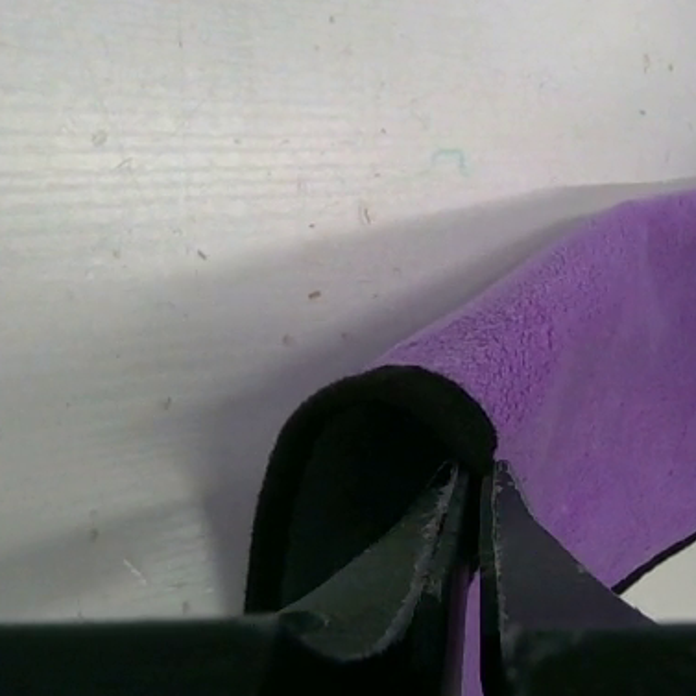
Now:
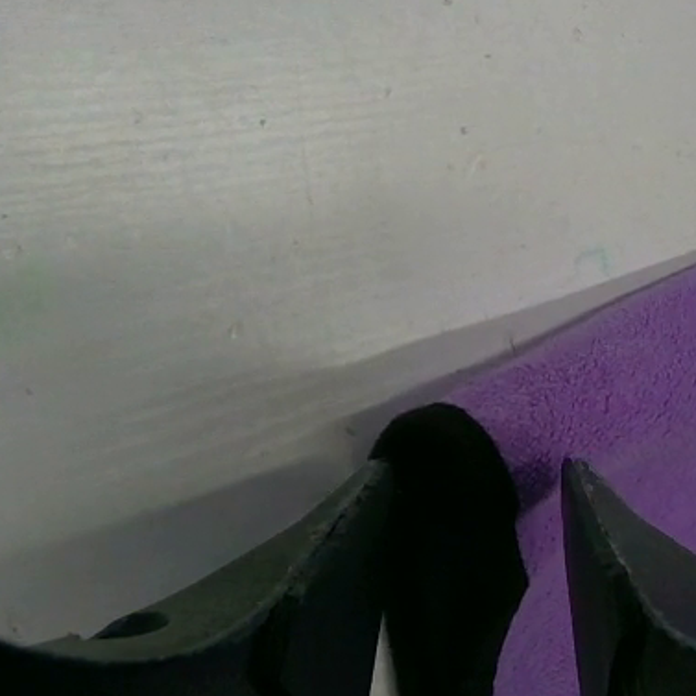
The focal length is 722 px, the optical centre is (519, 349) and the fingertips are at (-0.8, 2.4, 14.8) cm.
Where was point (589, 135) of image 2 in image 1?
[453, 50]
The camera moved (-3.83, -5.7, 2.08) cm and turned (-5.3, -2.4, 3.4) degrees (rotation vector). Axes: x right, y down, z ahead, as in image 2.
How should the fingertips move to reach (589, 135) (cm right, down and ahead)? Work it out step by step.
In image 1: (453, 50)
Lens distortion: small
Without the rotation = (453, 50) rotated by (5.3, 2.4, -3.4) degrees = (461, -27)
Parallax in y = -27 - 135 = -162 px
Pixels from centre = -27 - 349 = -376 px
Depth = (focal length * move down - pixels from centre * move ahead) / parallax = (722 * (-5.7) - (-376) * 2.08) / (-162) = (-4115.4 - (-782.08)) / (-162) = -3333.32 / (-162) = 20.6 cm
Right of the camera = (x - centre x) * depth / focal length = (589 - 519) * 20.6 / 722 = 2.0 cm
Down from the camera = (y - centre y) * depth / focal length = (135 - 349) * 20.6 / 722 = -6.1 cm
From the fingertips = (right, down, depth) - fingertips = (2.0, -6.1, 20.6) - (-0.8, 2.4, 14.8) = (2.8, -8.5, 5.8) cm
Between the fingers? no
